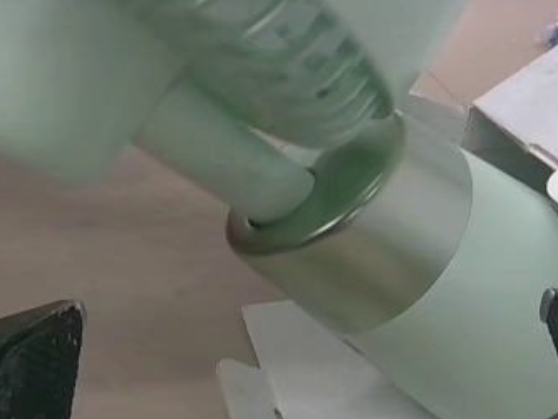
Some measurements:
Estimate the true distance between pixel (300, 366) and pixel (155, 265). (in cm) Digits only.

8.0

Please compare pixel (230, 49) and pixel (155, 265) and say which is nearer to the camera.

pixel (230, 49)

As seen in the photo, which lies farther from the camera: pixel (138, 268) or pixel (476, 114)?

pixel (138, 268)

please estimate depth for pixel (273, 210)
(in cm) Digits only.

16.7

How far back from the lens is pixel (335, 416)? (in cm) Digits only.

21.4

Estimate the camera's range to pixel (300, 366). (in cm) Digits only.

23.1

